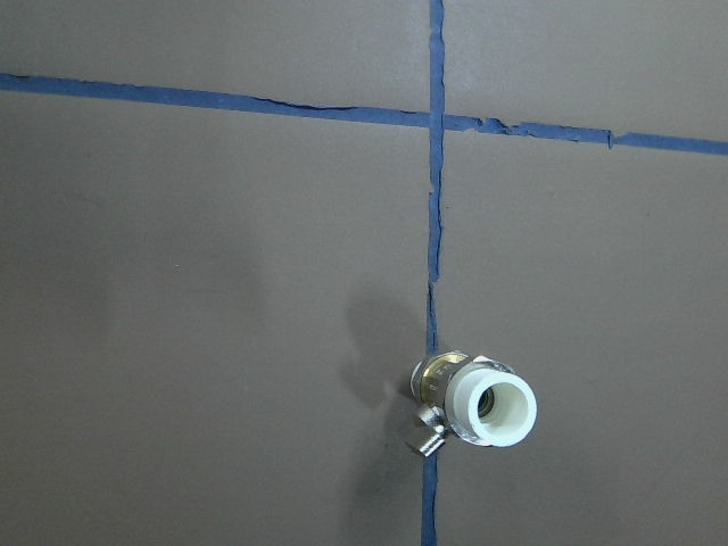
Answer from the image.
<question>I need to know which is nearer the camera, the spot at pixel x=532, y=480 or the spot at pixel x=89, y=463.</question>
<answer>The spot at pixel x=89, y=463.</answer>
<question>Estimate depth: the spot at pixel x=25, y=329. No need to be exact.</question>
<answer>29cm.</answer>
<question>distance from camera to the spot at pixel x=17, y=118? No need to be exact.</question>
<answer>30cm.</answer>
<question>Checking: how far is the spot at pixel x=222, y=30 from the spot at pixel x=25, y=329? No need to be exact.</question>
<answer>21cm.</answer>
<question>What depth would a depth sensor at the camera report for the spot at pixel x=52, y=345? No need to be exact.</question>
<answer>29cm.</answer>
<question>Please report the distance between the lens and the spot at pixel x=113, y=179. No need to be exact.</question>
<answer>30cm.</answer>
